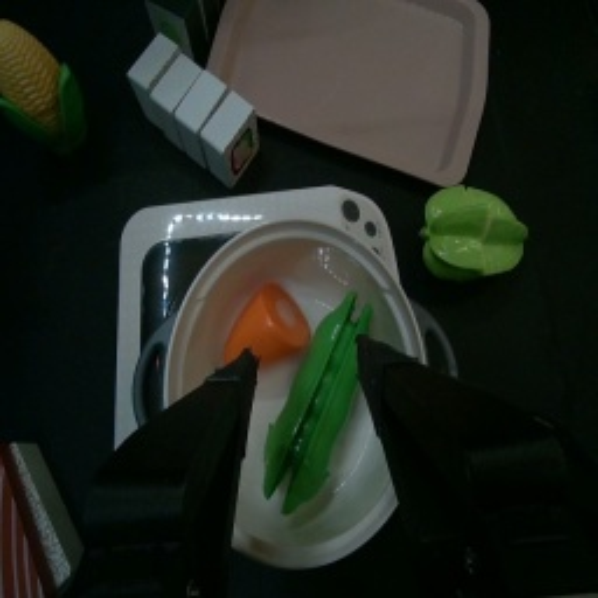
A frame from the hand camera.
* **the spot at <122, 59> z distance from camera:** 0.30 metres
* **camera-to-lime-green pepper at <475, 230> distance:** 0.23 metres
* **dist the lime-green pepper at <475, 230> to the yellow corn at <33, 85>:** 0.29 metres
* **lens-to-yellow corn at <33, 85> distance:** 0.23 metres
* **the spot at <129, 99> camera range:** 0.29 metres
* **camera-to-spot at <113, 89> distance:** 0.29 metres
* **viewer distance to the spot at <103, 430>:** 0.24 metres
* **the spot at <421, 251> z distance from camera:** 0.27 metres
